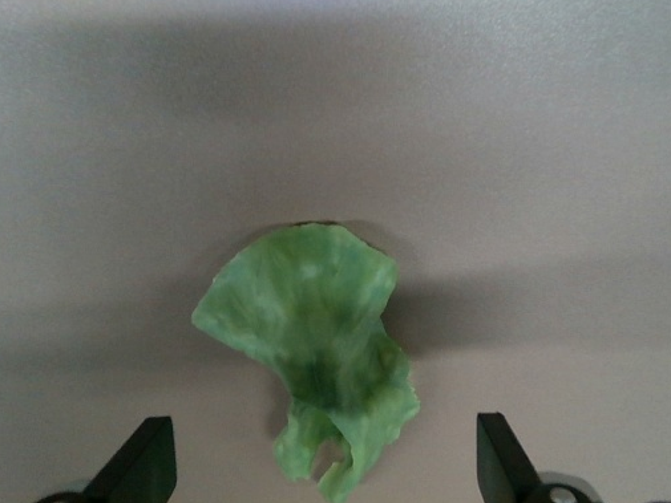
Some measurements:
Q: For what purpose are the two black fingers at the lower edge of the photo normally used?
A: They are normally used to grasp and hold objects between them.
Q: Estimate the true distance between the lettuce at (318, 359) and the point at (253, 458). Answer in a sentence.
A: In the real scene, the lettuce at (318, 359) and the point at (253, 458) are separated by 81 mm, point to point.
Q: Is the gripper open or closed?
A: The gripper is open.
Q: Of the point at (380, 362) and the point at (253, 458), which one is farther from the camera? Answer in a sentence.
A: Checking the point at (253, 458) against the point at (380, 362), the farther from the camera turns out to be the point at (253, 458).
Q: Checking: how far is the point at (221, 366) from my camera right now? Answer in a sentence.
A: From the viewpoint of this photo, the point at (221, 366) is 219 mm away.
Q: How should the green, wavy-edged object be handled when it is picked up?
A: It should be grasped gently, as it appears thin and could be torn or crushed by a firm grip.
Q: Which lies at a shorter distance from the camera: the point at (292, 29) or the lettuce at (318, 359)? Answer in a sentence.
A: For the point at (292, 29) versus the lettuce at (318, 359), closer to the camera is the point at (292, 29).
